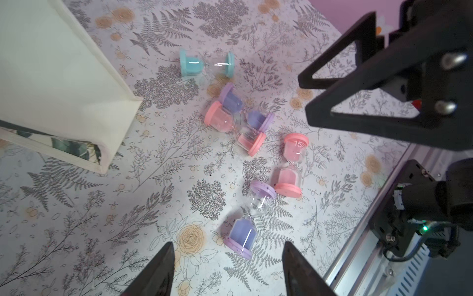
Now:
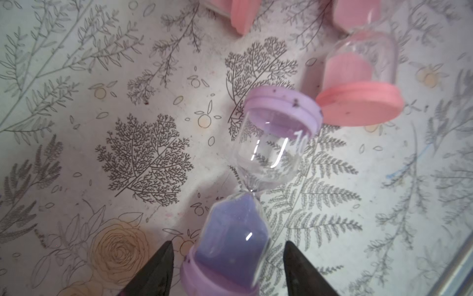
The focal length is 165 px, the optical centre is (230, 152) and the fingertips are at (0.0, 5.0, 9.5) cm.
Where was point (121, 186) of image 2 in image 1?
[195, 208]
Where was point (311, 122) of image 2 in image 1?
[272, 194]
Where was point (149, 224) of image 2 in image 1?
[205, 227]
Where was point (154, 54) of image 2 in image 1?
[215, 156]
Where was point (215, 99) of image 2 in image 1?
[237, 178]
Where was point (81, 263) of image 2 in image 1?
[173, 241]
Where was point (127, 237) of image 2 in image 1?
[195, 232]
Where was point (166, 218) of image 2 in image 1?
[212, 225]
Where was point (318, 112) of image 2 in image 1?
[274, 191]
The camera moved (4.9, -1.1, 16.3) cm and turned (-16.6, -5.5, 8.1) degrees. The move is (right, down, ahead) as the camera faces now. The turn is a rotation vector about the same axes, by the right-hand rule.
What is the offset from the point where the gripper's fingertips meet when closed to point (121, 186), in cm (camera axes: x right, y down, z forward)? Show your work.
Same point in image 1: (195, 208)
Lens distortion: small
Without the rotation = (195, 208) rotated by (16.6, 5.5, -8.1) degrees = (217, 161)
Parallax in x = 217 - 121 = 96 px
Pixels from centre = 217 - 230 = -13 px
Depth = (focal length * move right - pixels from centre * move ahead) / parallax = (165 * 4.9 - (-13) * 16.3) / 96 = (808.5 - (-211.9)) / 96 = 1020.4 / 96 = 10.6 cm
Right of the camera: about -7.0 cm
Down from the camera: about 2.0 cm
From the fingertips = (right, down, depth) - fingertips = (-7.0, 2.0, 10.6) - (0.0, 5.0, 9.5) = (-7.0, -3.0, 1.1) cm
Between the fingers? no
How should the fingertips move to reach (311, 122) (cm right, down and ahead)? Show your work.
Same point in image 1: (272, 194)
Lens distortion: small, but non-square pixels can throw off triangulation
Estimated depth: about 7.7 cm
Right of the camera = (x - centre x) * depth / focal length = (311 - 230) * 7.7 / 165 = 3.8 cm
Down from the camera = (y - centre y) * depth / focal length = (122 - 152) * 7.7 / 165 = -1.4 cm
From the fingertips = (right, down, depth) - fingertips = (3.8, -1.4, 7.7) - (0.0, 5.0, 9.5) = (3.8, -6.4, -1.8) cm
Between the fingers? no
